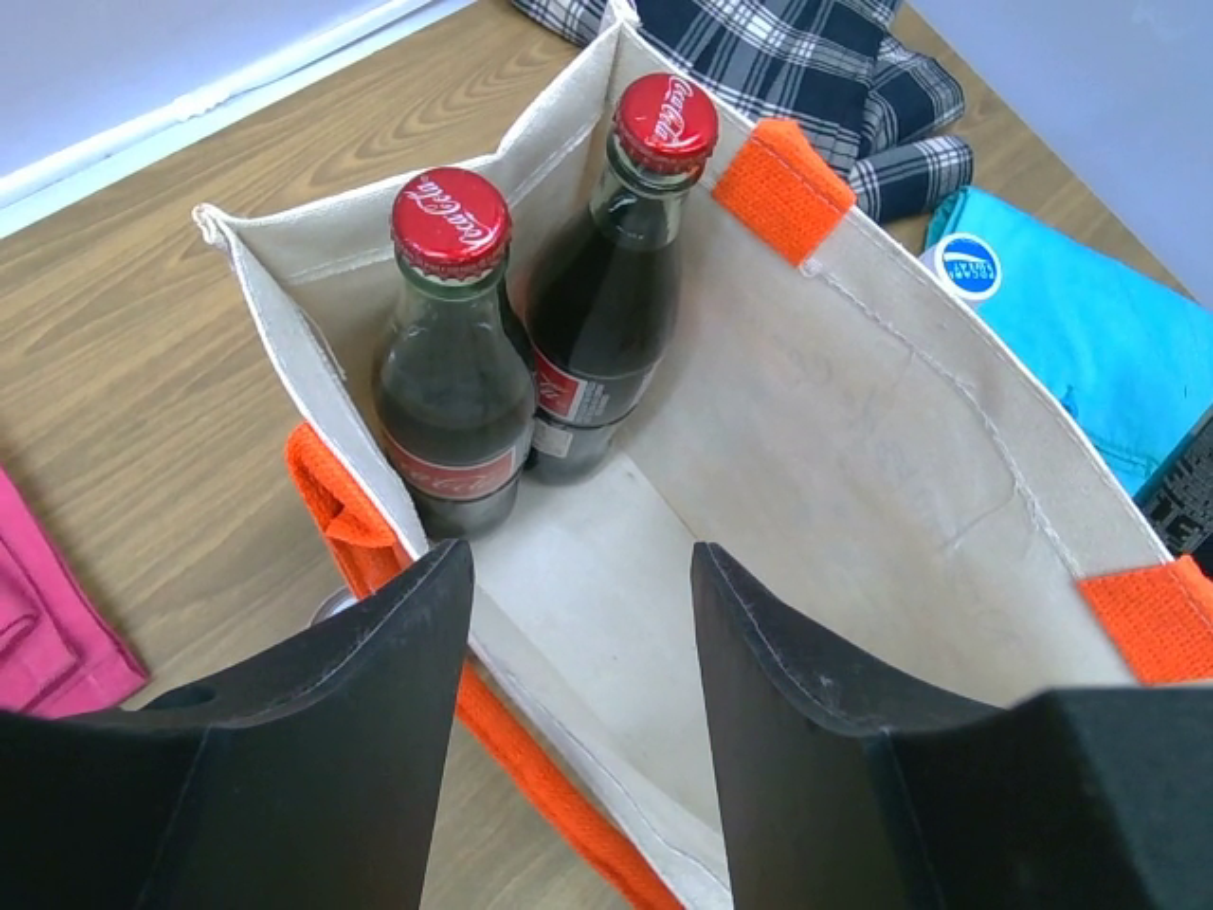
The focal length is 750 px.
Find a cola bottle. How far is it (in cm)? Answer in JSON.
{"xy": [452, 380], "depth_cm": 22.9}
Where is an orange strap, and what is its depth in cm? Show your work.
Pixel: (781, 190)
Edges: (742, 150), (833, 227)
Span in the image = sqrt((833 - 742)^2 + (227 - 150)^2) = 119 px
Physical span: about 3.7 cm
Distance from the camera = focal length * physical span / span in the image = 750 * 3.7 / 119 = 23.3 cm
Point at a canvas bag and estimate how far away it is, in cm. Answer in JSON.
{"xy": [836, 425], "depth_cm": 30.4}
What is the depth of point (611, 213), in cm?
22.3
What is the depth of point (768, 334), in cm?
29.3
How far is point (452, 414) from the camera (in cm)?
24.2
